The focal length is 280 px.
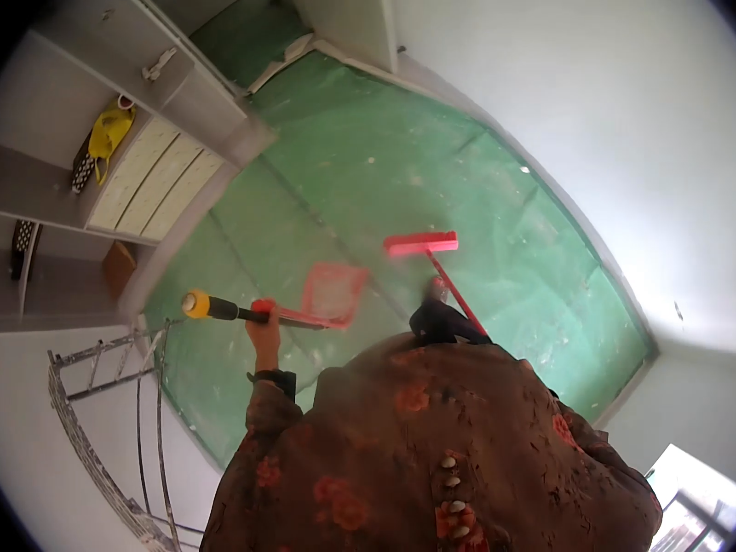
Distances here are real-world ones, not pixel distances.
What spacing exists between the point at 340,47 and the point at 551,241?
5.639ft

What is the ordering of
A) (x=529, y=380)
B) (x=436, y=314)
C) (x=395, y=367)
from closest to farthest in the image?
(x=529, y=380), (x=395, y=367), (x=436, y=314)

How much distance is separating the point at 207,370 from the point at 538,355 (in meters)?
1.916

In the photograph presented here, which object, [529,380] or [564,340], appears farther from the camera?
[564,340]

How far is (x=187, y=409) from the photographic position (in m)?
1.540

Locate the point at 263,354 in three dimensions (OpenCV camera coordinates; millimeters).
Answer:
(-204, 151, 506)

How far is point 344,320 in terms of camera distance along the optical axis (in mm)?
1197

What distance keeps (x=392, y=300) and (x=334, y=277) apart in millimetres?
317

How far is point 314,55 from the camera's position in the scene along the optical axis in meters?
1.506

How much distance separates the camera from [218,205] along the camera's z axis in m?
1.535

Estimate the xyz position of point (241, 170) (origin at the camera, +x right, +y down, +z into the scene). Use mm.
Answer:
(-764, -631, 1496)

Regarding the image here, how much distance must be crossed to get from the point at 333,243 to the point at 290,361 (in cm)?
65.1

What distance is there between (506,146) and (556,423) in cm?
148.3

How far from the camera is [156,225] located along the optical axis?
176.6 centimetres

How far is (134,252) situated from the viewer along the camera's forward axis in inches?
61.09

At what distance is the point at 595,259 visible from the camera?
3.797 feet

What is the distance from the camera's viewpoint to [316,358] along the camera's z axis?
4.602 ft

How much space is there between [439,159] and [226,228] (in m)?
1.258

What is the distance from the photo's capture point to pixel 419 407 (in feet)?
0.739

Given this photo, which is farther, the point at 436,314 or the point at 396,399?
the point at 436,314

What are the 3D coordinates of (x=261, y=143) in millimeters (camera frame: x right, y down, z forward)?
(-652, -801, 1499)

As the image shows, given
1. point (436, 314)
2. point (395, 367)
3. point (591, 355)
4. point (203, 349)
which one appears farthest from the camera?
point (203, 349)

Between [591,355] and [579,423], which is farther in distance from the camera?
[591,355]
